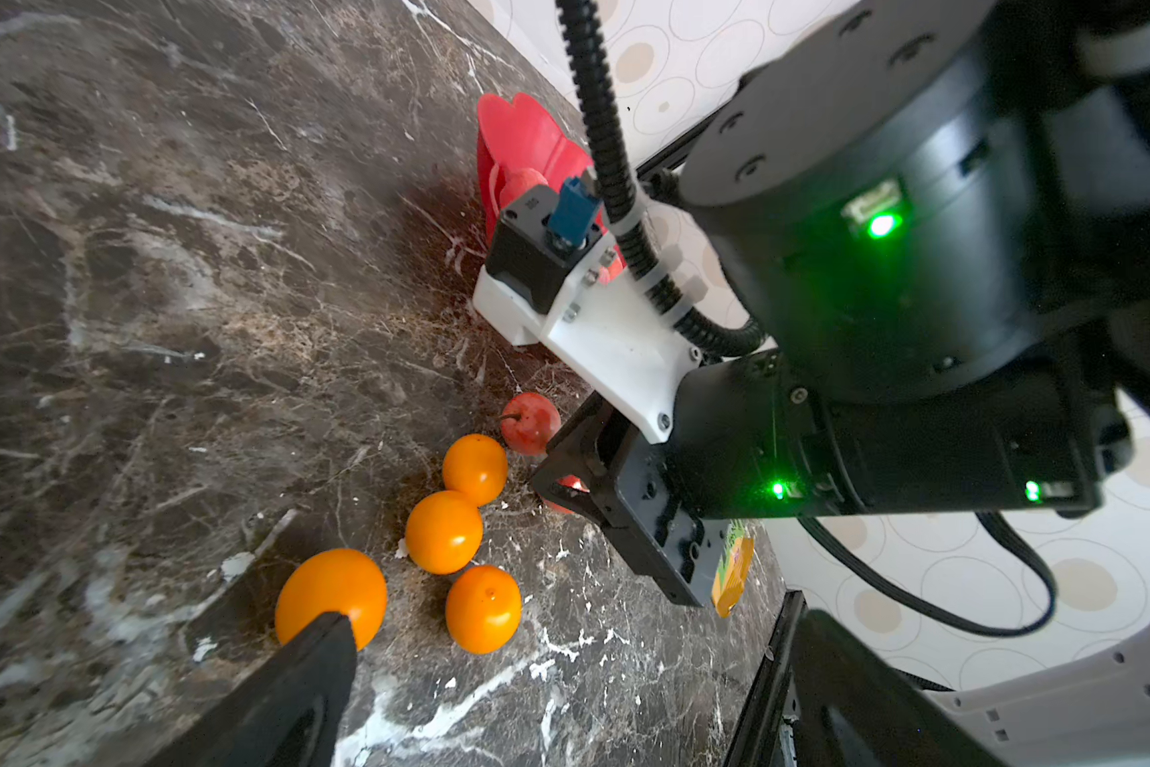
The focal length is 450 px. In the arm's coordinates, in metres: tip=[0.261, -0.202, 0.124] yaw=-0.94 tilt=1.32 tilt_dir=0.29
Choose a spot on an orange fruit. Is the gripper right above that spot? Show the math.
Orange fruit: pixel (329, 596)
Going straight down, the gripper lands at: (296, 682)
Offset right in the picture ≈ -0.011 m (measured in the arm's xy plane; from this camera angle, the point appears right of the landing spot)
Offset up in the picture ≈ 0.019 m
Picture right, in the arm's axes = (cos(yaw), sin(yaw)) = (cos(-0.94), sin(-0.94)) = (0.590, -0.808)
Picture up, in the arm's axes = (-sin(yaw), cos(yaw)) = (0.808, 0.590)
Move = offset right · picture right + offset up · picture up = -0.011 · (0.590, -0.808) + 0.019 · (0.808, 0.590) = (0.009, 0.020) m
New position = tip + move = (0.261, -0.202) + (0.009, 0.020) = (0.270, -0.182) m
Distance to move = √(0.009² + 0.020²) = 0.022 m
Lined up (within 0.02 m)? 0.022 ≥ 0.02, so no
